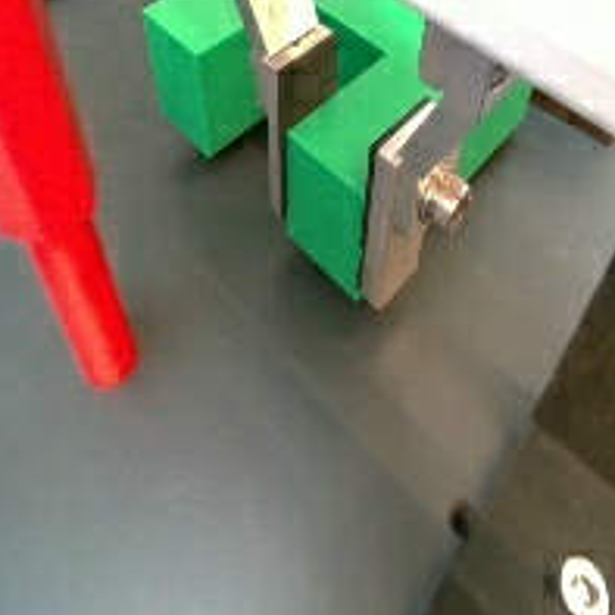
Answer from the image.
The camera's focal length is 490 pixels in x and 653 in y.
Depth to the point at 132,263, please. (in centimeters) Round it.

16 cm.

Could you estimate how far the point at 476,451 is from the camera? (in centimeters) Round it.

13 cm.

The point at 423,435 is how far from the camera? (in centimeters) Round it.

13 cm.

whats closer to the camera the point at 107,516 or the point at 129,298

The point at 107,516.

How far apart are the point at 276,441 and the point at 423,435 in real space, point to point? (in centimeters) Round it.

4 cm.

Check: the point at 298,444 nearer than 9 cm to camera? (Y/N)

N.

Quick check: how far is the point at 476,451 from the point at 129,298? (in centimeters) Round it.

11 cm.

